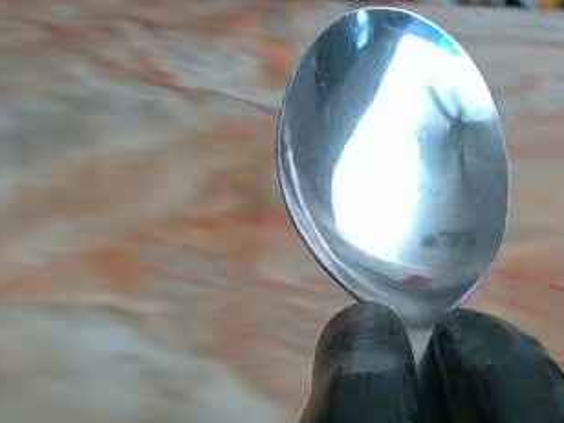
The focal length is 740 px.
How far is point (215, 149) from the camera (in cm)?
38.8
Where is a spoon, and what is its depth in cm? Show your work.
Pixel: (394, 185)
Edge pixels: (298, 68), (496, 256)
Span in the image = √((496 - 298)² + (256 - 68)²) = 273 px
Physical span ≈ 4.6 cm
Depth = focal length × physical span / span in the image = 740 × 4.6 / 273 = 12.5 cm
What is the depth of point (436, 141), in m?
0.126
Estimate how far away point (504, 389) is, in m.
0.072
